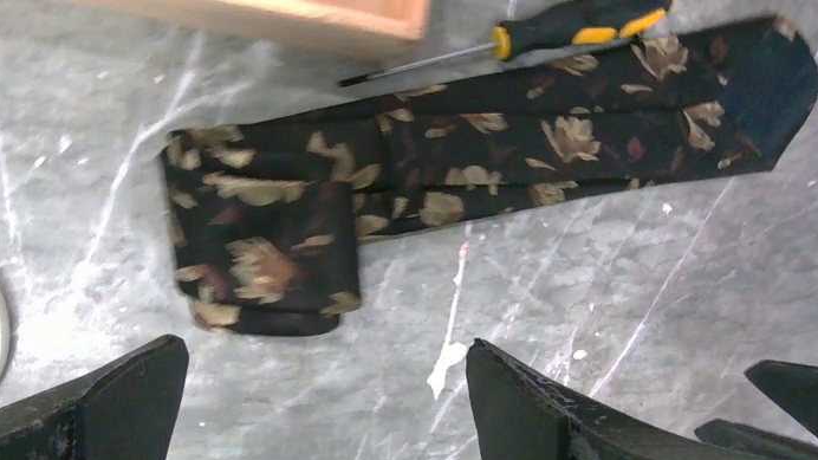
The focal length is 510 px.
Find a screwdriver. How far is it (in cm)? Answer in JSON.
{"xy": [580, 23], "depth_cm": 22.9}
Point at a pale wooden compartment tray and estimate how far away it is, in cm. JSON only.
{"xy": [369, 30], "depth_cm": 18.5}
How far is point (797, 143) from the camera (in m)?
0.291
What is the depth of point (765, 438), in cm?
19.7
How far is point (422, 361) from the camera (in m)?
0.276
